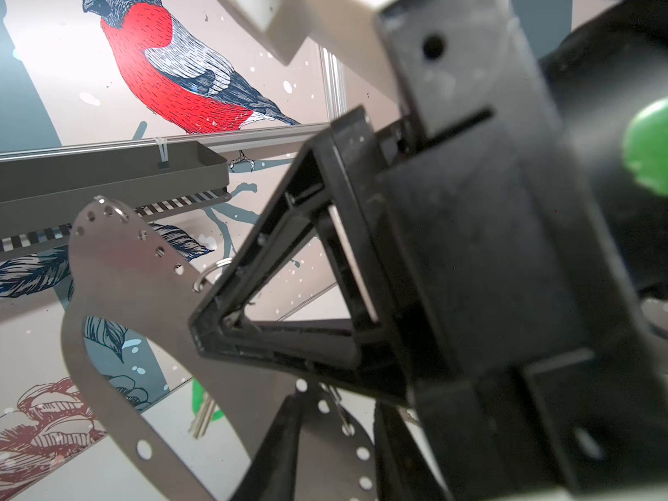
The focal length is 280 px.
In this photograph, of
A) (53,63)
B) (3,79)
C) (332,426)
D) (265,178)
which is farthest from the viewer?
(265,178)

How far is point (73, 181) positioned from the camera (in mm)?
402

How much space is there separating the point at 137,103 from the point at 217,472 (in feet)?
1.851

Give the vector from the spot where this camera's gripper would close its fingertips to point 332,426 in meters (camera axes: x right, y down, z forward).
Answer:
(0.000, 0.006, 0.001)

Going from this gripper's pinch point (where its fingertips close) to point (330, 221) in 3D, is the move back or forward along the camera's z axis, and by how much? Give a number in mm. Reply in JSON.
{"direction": "back", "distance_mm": 23}

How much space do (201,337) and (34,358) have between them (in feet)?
1.812

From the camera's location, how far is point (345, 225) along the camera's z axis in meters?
0.064

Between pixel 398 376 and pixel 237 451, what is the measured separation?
0.464m

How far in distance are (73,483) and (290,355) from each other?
567 millimetres

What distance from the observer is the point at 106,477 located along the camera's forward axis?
0.414 metres

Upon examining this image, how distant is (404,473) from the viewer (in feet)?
0.210

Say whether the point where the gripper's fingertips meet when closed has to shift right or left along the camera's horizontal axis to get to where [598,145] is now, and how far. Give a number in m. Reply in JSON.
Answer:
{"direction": "right", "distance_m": 0.046}

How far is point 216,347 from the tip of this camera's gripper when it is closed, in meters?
0.044

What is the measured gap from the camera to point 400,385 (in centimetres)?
6.6

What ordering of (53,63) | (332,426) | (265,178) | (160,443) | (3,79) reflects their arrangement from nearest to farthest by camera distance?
(332,426), (160,443), (3,79), (53,63), (265,178)

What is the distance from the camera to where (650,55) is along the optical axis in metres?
0.048

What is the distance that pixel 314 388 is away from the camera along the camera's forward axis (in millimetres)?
96

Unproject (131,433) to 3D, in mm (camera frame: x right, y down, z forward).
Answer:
(-84, 71, 118)

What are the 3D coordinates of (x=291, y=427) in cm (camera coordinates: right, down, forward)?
(-1.2, 4.5, 7.9)

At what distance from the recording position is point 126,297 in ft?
0.373

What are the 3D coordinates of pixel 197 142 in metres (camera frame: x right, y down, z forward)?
(-0.244, -0.182, 0.502)

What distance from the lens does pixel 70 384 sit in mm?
473

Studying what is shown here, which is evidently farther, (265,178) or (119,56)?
(265,178)

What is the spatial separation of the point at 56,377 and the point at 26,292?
137 mm

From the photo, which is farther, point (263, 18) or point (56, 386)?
point (56, 386)

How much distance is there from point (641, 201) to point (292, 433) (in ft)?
0.292

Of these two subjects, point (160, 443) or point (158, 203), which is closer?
point (160, 443)
